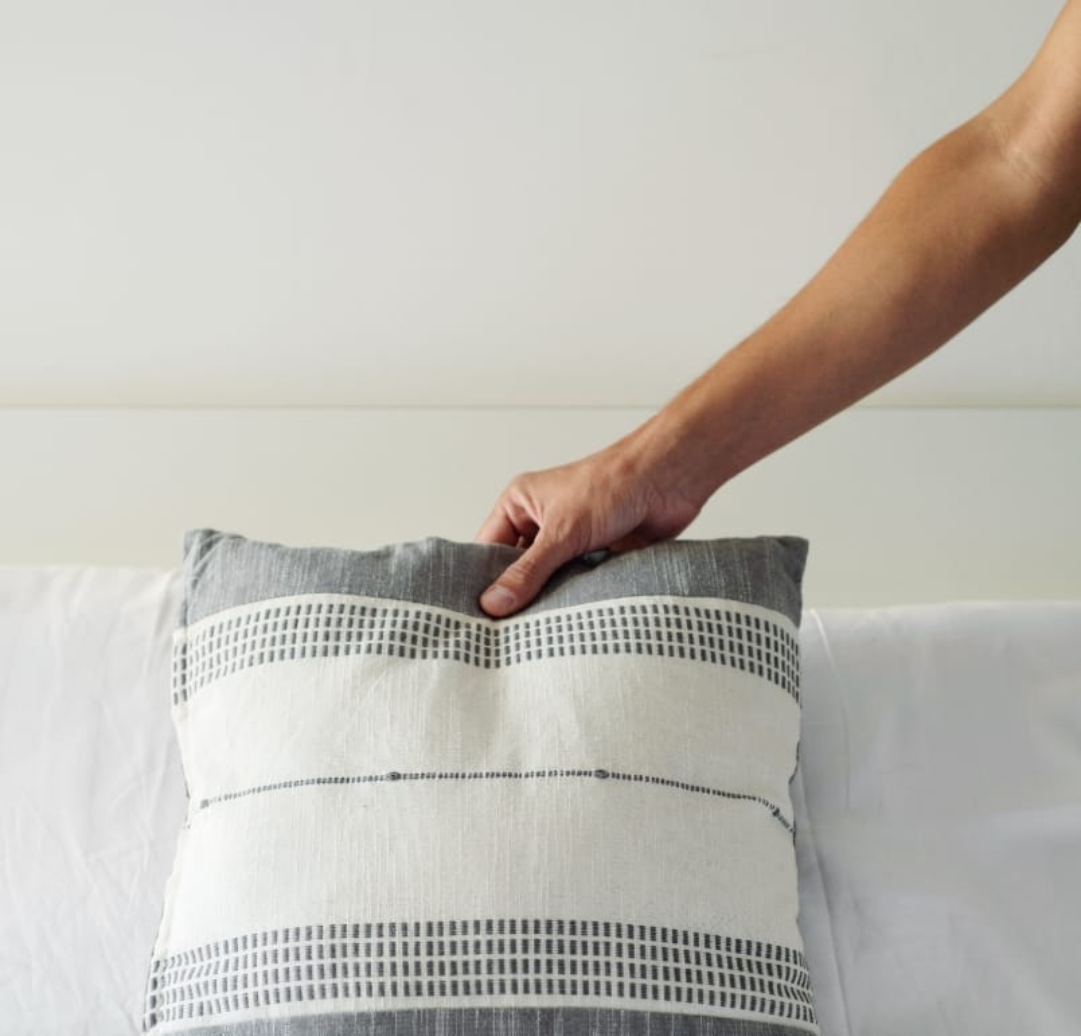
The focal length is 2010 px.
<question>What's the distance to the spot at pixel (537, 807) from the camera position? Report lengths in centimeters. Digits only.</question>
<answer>135.3</answer>
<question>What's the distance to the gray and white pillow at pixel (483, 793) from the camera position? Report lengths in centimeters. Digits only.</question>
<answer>135.8</answer>
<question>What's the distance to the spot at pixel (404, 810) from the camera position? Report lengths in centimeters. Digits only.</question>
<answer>135.2</answer>
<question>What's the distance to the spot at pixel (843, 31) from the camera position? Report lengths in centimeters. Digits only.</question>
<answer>190.1</answer>
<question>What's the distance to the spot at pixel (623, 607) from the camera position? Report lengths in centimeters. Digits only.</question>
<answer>144.1</answer>
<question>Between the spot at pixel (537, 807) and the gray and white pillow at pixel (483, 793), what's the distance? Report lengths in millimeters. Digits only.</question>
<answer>38</answer>
